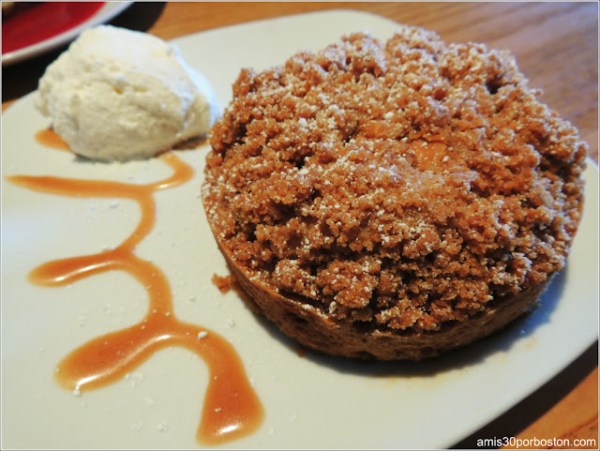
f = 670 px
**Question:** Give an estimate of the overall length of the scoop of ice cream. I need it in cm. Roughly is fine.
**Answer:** Somewhere around 7cm.

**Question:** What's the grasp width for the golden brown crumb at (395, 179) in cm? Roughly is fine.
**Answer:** I'd say 10cm.

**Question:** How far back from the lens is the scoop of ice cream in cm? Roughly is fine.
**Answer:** Looks like 24cm.

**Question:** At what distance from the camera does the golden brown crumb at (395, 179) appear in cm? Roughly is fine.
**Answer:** The camera is 17cm from the golden brown crumb at (395, 179).

